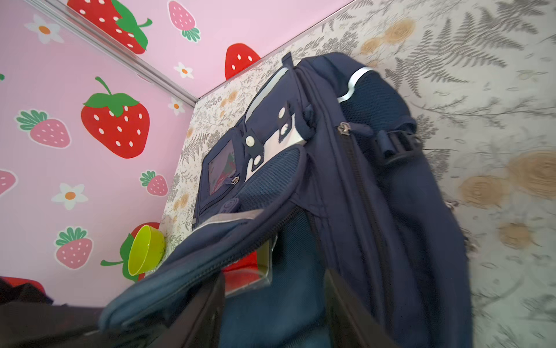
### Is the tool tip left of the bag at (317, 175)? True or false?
true

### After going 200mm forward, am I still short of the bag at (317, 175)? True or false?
false

